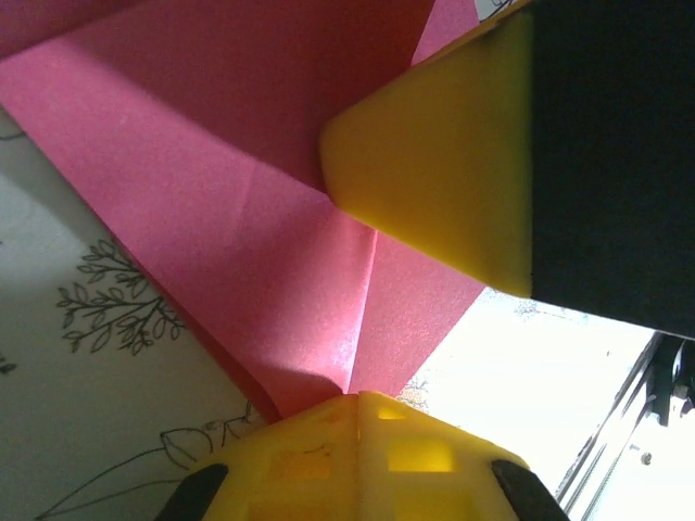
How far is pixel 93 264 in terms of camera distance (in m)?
0.057

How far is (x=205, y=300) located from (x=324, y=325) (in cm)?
2.5

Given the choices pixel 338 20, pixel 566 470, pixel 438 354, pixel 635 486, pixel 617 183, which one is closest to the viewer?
pixel 617 183

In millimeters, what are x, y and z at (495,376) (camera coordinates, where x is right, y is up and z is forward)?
(47, -37, 137)

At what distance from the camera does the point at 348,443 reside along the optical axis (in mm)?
70

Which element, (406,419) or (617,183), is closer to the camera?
(617,183)

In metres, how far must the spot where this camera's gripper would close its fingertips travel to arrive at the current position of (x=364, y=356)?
0.013

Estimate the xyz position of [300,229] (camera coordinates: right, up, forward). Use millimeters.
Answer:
(-9, 6, 77)

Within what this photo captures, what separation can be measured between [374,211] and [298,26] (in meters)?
0.033

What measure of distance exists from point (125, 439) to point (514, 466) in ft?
0.192

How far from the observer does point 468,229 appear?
0.189ft

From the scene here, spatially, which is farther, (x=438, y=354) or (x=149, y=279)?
(x=438, y=354)

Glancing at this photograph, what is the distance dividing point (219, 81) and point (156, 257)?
0.092 feet

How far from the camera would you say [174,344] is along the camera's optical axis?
6.6 centimetres

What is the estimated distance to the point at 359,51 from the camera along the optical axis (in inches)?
3.11

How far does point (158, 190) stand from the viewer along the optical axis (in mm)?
61

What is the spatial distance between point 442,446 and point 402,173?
1.78 inches

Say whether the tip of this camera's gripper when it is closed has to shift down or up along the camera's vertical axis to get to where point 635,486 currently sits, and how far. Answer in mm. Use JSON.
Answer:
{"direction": "down", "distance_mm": 124}

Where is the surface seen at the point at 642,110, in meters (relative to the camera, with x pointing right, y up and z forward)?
(0.032, 0.017, 0.046)

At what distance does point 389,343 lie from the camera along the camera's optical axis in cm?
9.9

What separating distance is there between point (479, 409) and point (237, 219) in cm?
10.3

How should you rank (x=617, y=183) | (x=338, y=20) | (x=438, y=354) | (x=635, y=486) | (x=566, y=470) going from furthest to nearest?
(x=635, y=486), (x=566, y=470), (x=438, y=354), (x=338, y=20), (x=617, y=183)

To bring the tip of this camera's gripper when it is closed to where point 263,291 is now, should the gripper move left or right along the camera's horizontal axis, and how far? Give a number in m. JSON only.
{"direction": "left", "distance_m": 0.017}

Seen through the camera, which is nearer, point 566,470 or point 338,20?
point 338,20

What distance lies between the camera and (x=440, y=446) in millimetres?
71

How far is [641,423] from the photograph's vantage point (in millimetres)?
279

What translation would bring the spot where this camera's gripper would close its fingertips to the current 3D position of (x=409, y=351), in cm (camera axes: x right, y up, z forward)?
(1.3, 1.2, 1.1)
